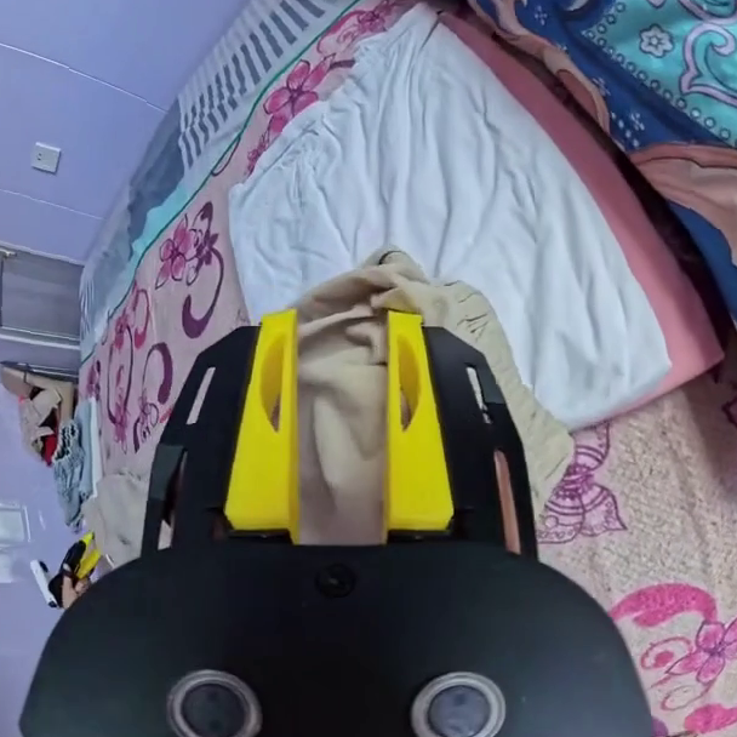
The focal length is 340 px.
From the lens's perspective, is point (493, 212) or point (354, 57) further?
point (354, 57)

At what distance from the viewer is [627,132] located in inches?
4.53

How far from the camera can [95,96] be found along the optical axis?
55.2 centimetres

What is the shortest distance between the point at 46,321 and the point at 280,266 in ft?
6.455

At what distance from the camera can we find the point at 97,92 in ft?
1.792

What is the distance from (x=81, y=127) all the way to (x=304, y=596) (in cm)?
123.8

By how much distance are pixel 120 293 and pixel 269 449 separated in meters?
0.889

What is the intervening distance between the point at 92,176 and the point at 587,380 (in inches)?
53.11

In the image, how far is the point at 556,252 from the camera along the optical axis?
15.8cm

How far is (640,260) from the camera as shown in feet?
0.446

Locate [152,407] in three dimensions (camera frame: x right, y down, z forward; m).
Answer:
(-0.348, 0.074, 0.490)

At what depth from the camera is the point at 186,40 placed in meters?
0.533

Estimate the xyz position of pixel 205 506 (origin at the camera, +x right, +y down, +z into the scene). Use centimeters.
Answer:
(-3.3, 2.9, 6.3)

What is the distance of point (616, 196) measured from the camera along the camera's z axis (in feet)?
0.463

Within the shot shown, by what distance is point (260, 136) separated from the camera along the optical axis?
0.365 meters

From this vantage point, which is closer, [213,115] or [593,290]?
[593,290]

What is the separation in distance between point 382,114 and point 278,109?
0.207 metres

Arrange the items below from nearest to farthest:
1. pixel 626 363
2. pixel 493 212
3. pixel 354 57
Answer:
pixel 626 363
pixel 493 212
pixel 354 57

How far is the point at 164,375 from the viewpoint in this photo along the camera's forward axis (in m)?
0.466

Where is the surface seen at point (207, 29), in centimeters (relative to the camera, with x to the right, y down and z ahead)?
(-40.4, -85.1, 52.9)

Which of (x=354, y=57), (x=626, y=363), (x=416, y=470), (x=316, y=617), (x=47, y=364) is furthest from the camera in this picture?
(x=47, y=364)

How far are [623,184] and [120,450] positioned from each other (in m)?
0.853

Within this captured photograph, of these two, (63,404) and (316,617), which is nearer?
(316,617)
